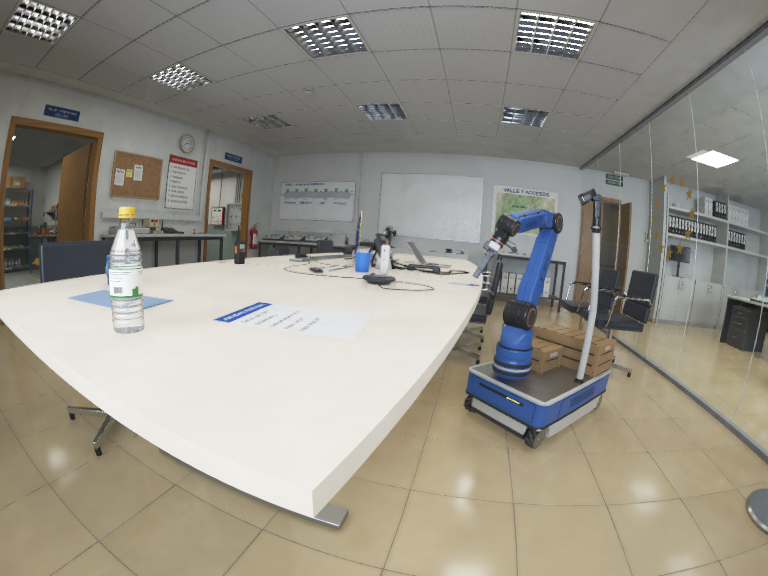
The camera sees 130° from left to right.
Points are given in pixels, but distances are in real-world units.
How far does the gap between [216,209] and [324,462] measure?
8.164 metres

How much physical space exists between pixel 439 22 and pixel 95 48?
3.011m

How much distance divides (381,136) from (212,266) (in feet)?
14.134

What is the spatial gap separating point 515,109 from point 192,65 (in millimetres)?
3556

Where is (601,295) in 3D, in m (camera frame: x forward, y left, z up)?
(3.189, -2.399, -0.083)

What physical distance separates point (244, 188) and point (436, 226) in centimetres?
374.1

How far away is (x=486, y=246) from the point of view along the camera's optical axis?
1.456 metres

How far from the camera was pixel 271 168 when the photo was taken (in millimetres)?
6567

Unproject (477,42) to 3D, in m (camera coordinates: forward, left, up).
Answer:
(2.134, -0.750, 1.969)

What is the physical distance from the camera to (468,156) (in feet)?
18.670

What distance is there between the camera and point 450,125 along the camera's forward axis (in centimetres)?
426.2

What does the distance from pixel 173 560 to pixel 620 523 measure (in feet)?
4.943

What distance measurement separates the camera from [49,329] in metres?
0.397

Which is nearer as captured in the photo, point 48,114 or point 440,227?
point 48,114

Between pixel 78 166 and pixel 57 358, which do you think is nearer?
pixel 57 358

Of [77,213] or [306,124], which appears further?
[306,124]

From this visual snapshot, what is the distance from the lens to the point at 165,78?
2.614m

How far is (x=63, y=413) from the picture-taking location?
1.093 meters

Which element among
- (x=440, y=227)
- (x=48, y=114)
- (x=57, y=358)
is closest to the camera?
(x=57, y=358)

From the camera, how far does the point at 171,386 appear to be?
1.061 ft

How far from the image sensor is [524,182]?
5490 millimetres

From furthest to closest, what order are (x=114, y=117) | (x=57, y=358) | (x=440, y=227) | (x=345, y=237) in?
(x=345, y=237), (x=440, y=227), (x=114, y=117), (x=57, y=358)

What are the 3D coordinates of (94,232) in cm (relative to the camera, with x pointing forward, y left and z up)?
(298.1, 349.7, 67.0)
